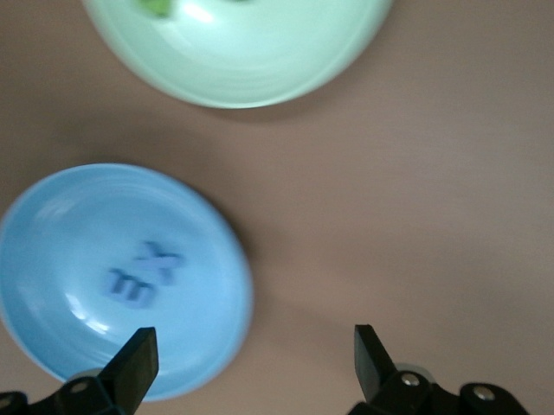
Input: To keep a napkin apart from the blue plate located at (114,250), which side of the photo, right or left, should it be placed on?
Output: right
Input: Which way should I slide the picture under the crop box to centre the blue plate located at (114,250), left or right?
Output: right
